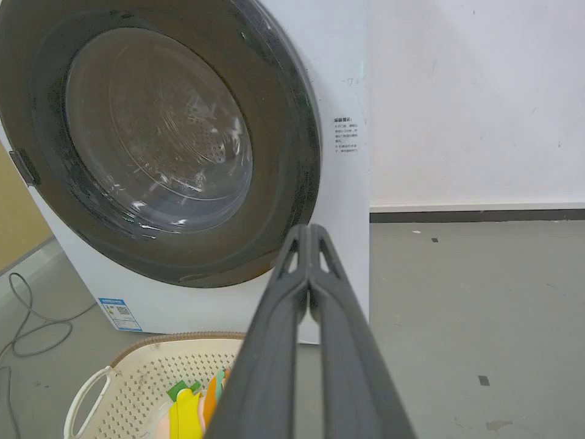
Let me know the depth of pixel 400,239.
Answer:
Maybe 0.949m.
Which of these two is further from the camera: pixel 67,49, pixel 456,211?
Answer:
I'd go with pixel 456,211.
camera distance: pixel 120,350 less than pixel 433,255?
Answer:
yes
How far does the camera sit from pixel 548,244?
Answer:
Roughly 0.823m from the viewpoint.
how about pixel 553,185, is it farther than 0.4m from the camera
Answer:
yes
